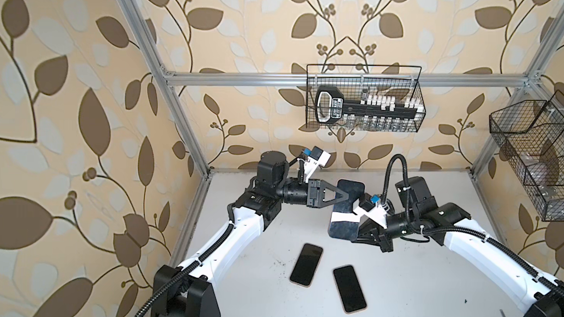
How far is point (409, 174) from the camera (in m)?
1.224
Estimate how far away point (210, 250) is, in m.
0.482
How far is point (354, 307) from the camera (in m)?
0.847
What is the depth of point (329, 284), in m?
0.905
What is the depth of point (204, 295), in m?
0.428
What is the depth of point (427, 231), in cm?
58.3
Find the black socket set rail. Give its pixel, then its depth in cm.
(331, 107), 85.2 cm
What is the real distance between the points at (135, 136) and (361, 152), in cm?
79.4
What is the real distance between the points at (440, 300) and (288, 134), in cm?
79.5
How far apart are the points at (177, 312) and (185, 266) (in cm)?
7.5
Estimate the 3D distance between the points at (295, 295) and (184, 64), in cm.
82.2
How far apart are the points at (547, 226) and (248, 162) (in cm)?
110.9
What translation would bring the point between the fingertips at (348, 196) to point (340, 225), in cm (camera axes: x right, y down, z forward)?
-1.9, 6.9, 0.3
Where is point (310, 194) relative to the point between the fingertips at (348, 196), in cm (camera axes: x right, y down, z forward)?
-9.0, -0.4, -4.7
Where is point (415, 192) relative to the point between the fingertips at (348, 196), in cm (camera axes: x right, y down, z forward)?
14.0, -0.9, -6.8
